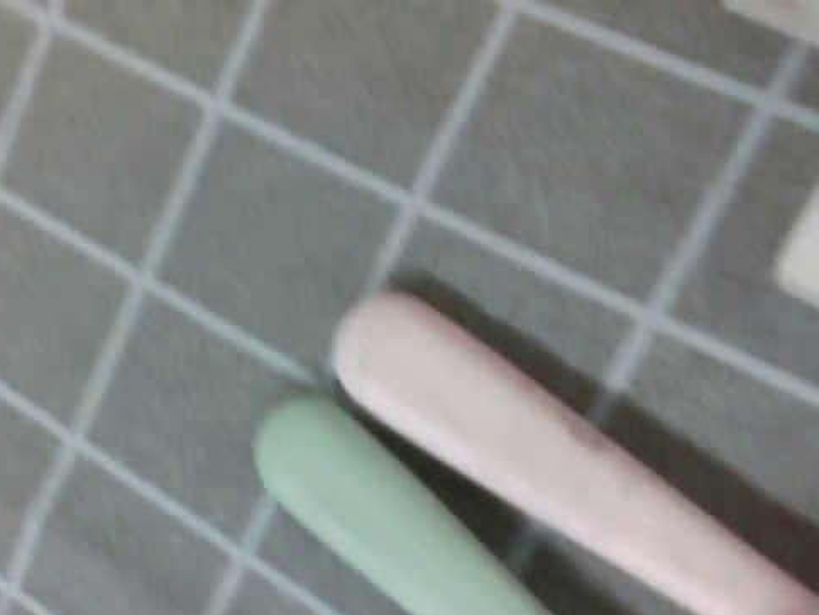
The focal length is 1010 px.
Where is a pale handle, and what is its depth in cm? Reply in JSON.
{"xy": [332, 475], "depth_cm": 20.6}
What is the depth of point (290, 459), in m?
0.212
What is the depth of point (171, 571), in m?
0.236
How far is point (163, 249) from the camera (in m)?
0.240
